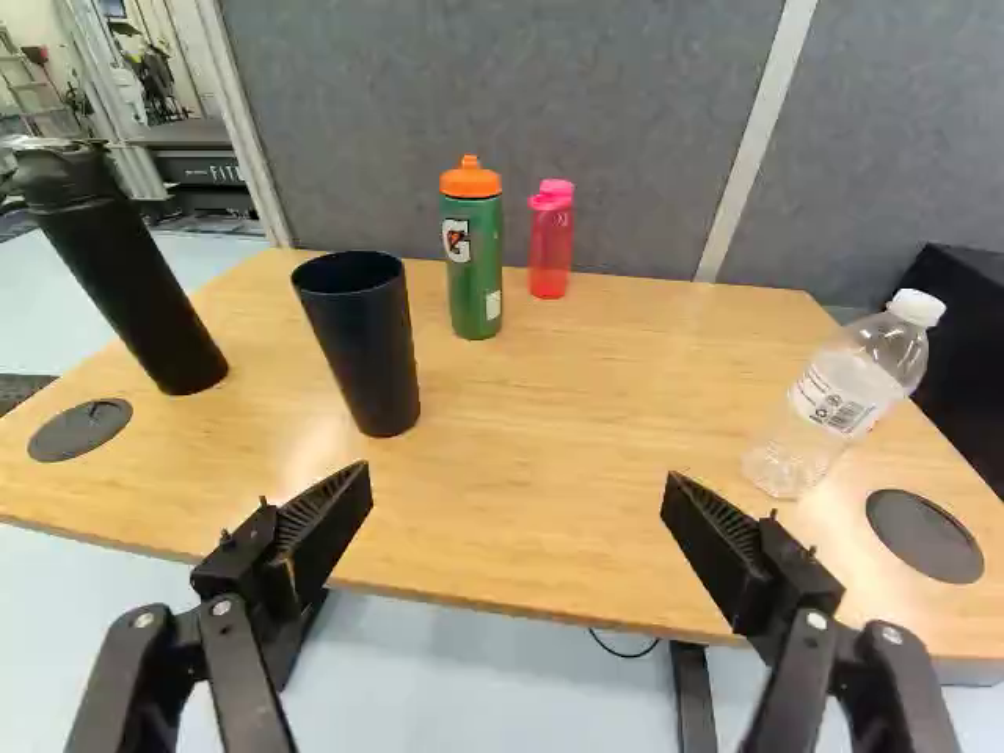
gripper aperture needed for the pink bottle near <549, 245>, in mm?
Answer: Around 66 mm
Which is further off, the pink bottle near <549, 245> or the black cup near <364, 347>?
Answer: The pink bottle
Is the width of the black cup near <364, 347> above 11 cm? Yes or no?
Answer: No
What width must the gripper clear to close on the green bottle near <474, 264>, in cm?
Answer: Around 7 cm
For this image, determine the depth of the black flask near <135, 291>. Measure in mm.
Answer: Around 357 mm
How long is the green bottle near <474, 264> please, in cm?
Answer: Around 22 cm
